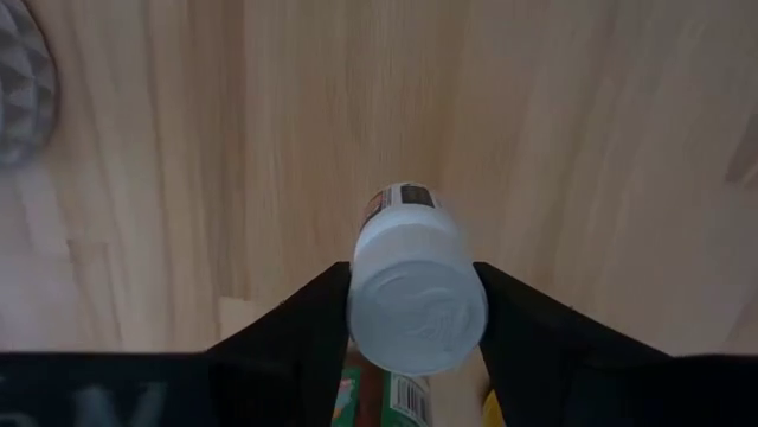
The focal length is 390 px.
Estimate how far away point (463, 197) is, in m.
0.215
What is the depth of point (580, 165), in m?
0.204
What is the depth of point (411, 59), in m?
0.191
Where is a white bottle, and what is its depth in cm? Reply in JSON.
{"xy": [417, 300], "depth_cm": 8.7}
